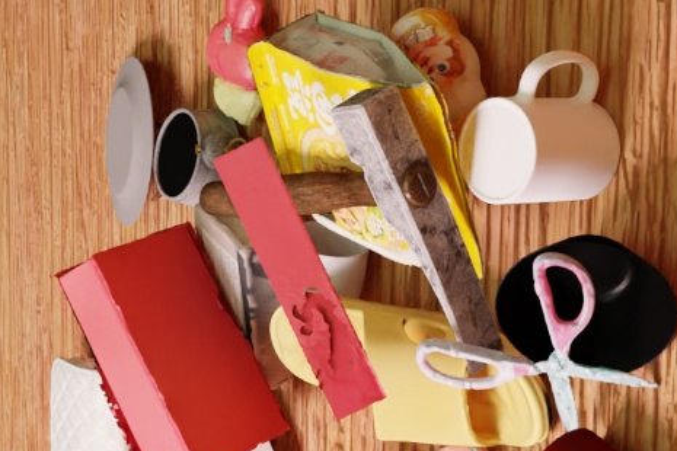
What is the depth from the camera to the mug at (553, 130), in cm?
94.5
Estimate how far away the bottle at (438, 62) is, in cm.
104.0
